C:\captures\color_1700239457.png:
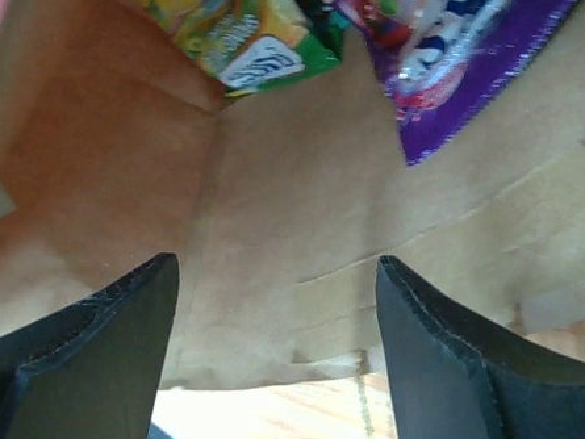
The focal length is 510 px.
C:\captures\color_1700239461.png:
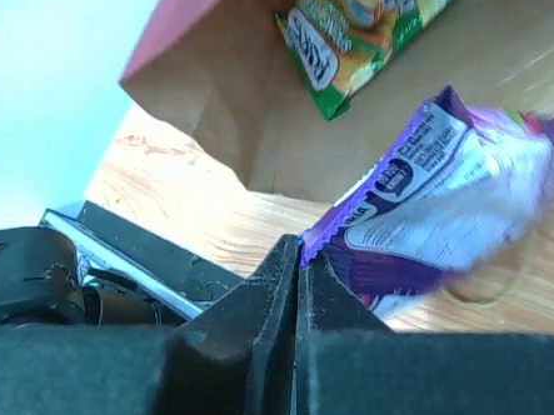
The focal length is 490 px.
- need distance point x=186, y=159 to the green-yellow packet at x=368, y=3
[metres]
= 0.233
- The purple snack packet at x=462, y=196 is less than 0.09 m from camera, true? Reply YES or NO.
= NO
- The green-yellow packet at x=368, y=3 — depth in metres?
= 0.363
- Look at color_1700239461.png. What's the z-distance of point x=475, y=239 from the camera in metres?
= 0.158
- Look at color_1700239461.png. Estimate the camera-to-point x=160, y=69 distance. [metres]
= 0.323
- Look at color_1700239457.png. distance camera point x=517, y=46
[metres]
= 0.180
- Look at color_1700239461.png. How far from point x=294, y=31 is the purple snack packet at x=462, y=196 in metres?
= 0.307
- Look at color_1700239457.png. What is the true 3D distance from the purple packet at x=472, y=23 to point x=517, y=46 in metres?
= 0.024
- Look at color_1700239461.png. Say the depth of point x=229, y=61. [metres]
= 0.382
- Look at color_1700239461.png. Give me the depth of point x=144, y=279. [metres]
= 0.464
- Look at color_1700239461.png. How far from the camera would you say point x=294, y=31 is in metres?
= 0.407
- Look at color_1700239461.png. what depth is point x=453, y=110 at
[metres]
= 0.128
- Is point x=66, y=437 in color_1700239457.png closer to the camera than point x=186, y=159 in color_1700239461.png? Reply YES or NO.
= YES
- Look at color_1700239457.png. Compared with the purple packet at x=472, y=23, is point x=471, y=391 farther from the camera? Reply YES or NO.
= NO
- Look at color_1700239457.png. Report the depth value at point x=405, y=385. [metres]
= 0.116
